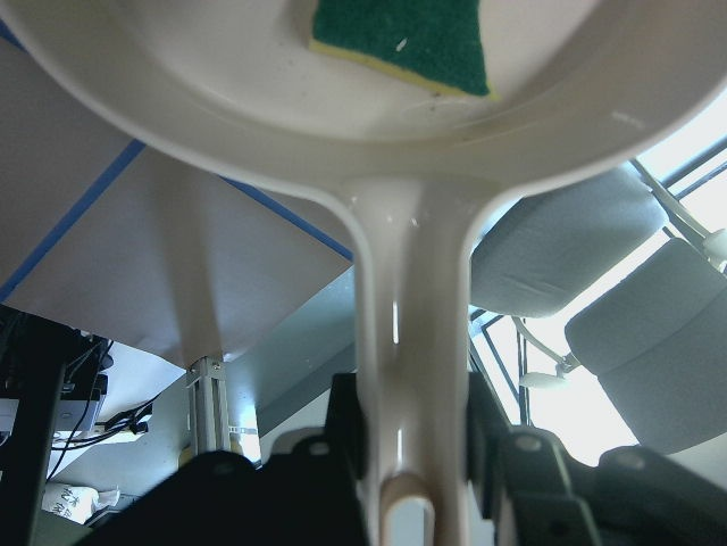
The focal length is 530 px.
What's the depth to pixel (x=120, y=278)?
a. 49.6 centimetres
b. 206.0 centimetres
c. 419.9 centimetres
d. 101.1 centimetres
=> a
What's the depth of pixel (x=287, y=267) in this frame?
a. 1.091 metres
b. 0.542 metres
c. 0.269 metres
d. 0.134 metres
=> b
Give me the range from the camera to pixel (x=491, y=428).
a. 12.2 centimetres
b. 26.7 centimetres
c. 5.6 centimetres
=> a
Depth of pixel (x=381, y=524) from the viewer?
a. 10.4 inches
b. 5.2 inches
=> b
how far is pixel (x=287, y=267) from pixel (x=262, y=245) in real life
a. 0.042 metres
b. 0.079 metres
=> a
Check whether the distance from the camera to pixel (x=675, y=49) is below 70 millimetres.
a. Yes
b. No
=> b
